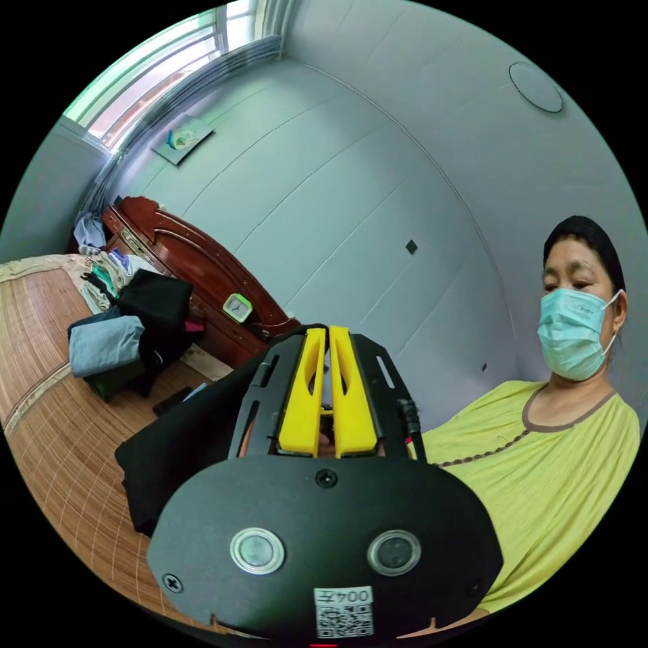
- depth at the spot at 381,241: 1.163 m
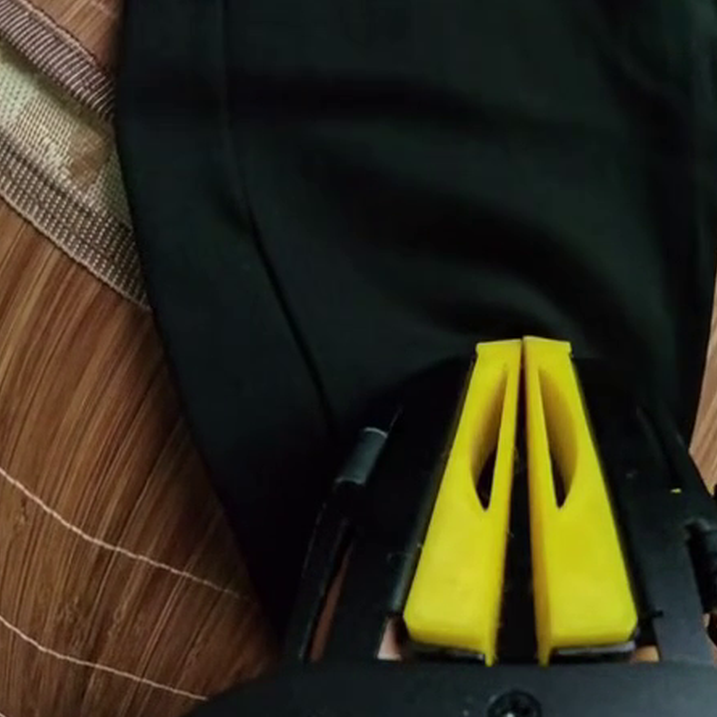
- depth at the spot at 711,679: 0.036 m
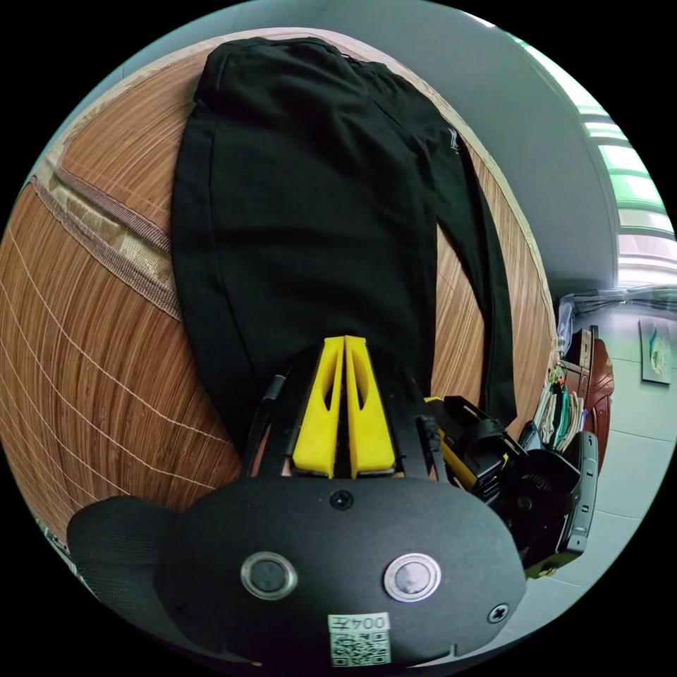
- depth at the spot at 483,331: 0.290 m
